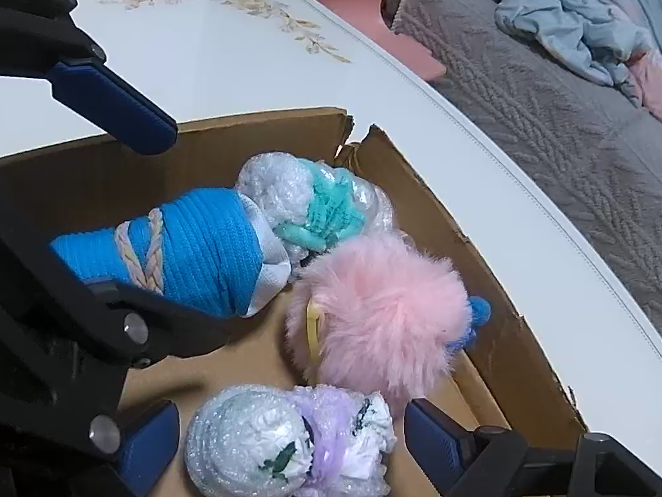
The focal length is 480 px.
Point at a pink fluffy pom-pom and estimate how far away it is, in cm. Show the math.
Location: (392, 304)
Edges: (298, 280), (448, 353)
Apparent span = sqrt((448 - 298)^2 + (353 - 280)^2) = 167 px
Real span ≈ 6.1 cm
Depth = focal length * real span / apparent span = 480 * 6.1 / 167 = 17.5 cm
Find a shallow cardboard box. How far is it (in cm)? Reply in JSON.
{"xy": [82, 185], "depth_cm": 18.1}
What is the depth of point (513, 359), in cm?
18.6
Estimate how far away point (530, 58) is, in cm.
81.0
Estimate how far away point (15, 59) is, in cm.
10.9
